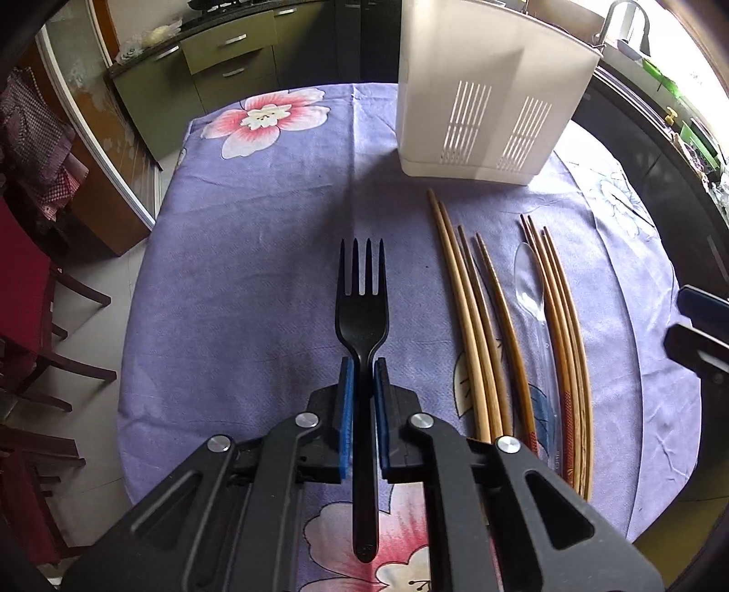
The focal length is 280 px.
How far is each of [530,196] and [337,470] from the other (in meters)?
0.264

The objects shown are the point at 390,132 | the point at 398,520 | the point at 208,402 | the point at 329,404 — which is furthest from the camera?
the point at 390,132

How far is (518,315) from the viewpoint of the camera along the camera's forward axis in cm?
17.0

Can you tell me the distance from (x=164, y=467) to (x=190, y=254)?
0.162 m

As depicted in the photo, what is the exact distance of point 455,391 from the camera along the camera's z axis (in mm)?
151

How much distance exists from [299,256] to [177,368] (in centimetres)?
11.6

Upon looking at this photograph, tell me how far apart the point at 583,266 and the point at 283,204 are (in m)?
0.260

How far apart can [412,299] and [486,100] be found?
15.0 centimetres

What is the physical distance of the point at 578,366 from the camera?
151 millimetres

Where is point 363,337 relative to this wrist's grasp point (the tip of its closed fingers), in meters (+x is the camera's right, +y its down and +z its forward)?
(0.001, -0.018, -0.010)

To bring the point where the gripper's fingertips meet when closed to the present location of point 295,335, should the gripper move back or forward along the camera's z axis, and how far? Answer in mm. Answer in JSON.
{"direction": "forward", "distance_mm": 34}

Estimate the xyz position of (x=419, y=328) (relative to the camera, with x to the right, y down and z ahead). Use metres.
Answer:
(0.035, 0.018, 0.167)

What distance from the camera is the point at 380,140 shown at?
241 mm

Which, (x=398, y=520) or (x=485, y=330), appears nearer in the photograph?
(x=398, y=520)

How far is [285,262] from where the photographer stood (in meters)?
0.186

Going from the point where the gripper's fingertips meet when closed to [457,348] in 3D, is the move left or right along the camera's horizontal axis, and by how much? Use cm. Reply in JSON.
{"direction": "right", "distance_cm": 5.8}

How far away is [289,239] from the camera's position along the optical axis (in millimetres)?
193

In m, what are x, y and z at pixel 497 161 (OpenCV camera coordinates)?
(0.114, -0.115, 0.197)

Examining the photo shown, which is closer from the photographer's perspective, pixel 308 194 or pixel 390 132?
pixel 308 194

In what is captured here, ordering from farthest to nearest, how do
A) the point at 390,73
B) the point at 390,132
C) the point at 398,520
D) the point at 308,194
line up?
1. the point at 390,73
2. the point at 390,132
3. the point at 308,194
4. the point at 398,520

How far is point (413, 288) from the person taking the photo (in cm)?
17.7

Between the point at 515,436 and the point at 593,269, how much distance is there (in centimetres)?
16.4

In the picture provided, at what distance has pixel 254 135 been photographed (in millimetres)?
255

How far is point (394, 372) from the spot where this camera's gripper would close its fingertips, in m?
0.033

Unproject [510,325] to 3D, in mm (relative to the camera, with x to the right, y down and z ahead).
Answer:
(96, 17, 163)

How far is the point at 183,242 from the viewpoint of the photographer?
196 mm

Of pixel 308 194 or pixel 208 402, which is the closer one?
pixel 208 402
